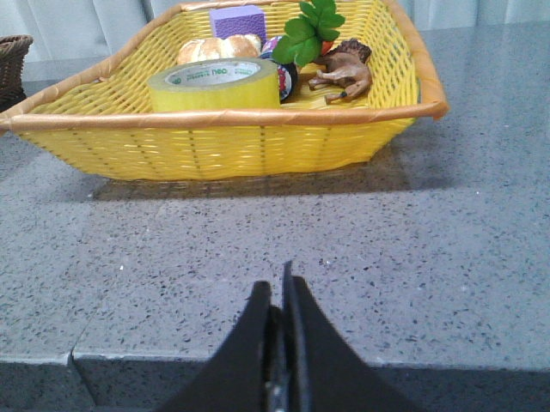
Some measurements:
Assuming they are the same real size, which would fill more of this camera's frame, the tape or the purple block at <243, 19>?
the tape
Moving straight at a fixed speed, which of the purple block at <243, 19> or the tape would take the camera more seconds to touch?
the purple block
In top-left-origin pixel coordinates, is the y of the purple block at <243, 19> minus the y of the tape positive or negative?
negative
